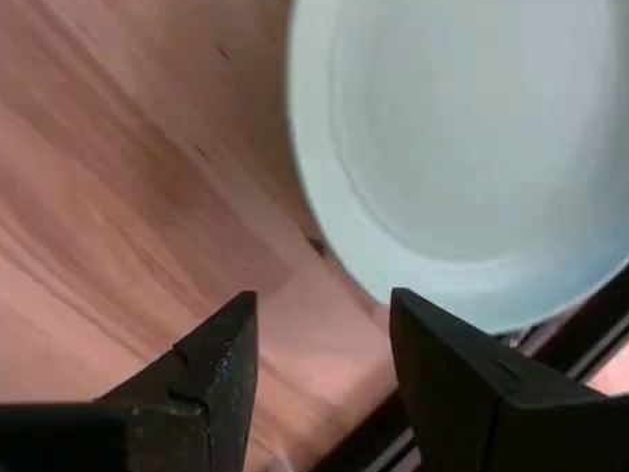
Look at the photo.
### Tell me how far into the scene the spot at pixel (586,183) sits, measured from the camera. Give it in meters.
Approximately 0.217 meters.

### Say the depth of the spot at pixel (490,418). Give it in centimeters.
Approximately 6.6 centimeters.

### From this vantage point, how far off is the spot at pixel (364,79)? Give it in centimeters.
Approximately 16.3 centimeters.

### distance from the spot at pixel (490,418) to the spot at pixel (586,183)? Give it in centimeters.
Approximately 18.9 centimeters.

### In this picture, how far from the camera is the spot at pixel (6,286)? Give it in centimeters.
Approximately 13.9 centimeters.

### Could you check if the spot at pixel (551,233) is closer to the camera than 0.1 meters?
No.

